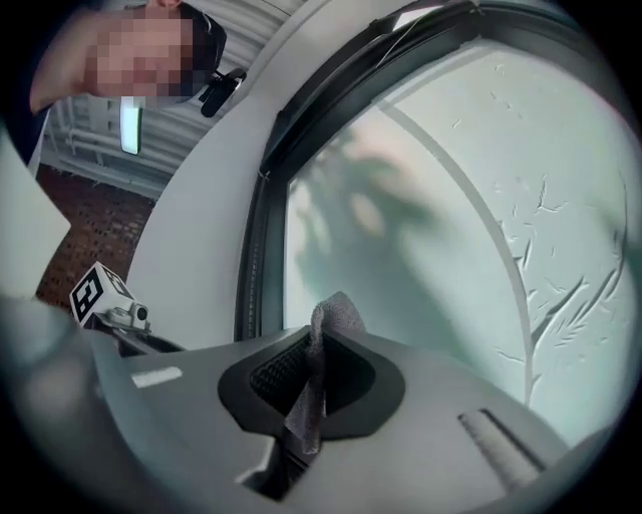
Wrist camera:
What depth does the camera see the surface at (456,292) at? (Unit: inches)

5.0 in

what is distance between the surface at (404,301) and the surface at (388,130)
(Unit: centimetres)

32.6 cm

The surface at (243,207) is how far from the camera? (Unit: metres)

0.494 m

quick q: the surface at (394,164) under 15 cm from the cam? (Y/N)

N

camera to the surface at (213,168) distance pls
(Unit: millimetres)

443 mm

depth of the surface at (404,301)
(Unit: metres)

0.169 m

